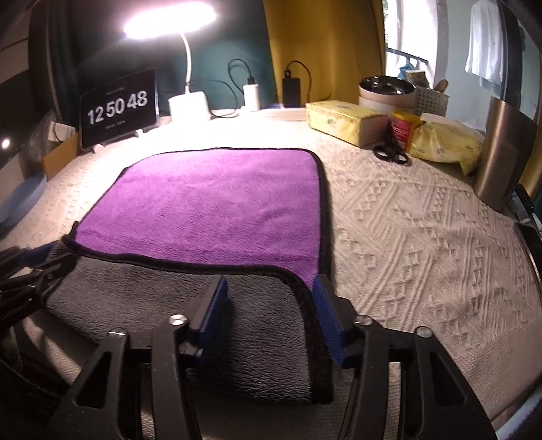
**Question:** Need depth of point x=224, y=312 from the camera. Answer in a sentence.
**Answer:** The camera is separated from point x=224, y=312 by 11.4 centimeters.

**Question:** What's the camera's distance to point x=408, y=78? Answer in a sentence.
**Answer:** The depth of point x=408, y=78 is 31.0 centimeters.

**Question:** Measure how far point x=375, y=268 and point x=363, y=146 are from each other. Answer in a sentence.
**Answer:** Point x=363, y=146 lies at a distance from point x=375, y=268 of about 23.6 centimeters.

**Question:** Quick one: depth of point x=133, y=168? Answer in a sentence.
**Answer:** Measured from the camera, point x=133, y=168 is 29.1 centimeters away.

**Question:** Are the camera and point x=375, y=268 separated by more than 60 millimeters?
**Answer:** Yep

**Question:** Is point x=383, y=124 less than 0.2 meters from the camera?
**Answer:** Nope

